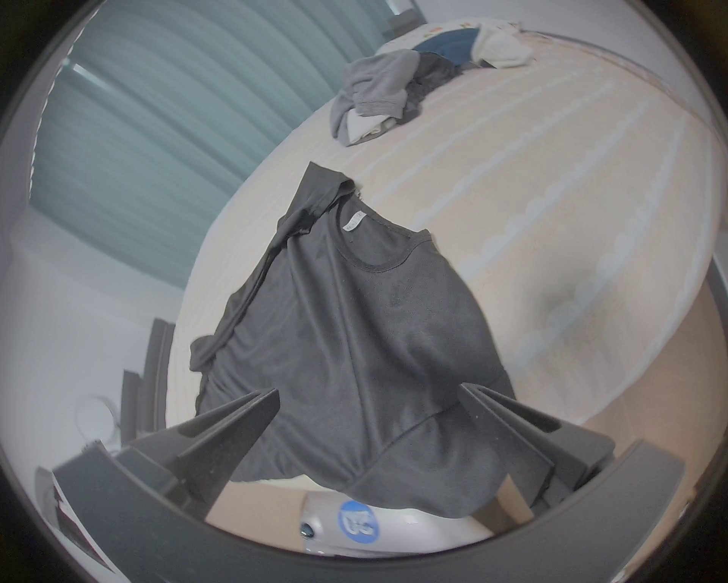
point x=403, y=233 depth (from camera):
19.4 cm
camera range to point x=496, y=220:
14.5 cm
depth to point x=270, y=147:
118.8 cm
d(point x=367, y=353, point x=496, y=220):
16.2 cm
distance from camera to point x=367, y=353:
16.2 cm
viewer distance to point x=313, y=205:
28.1 cm
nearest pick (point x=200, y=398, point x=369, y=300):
point x=369, y=300
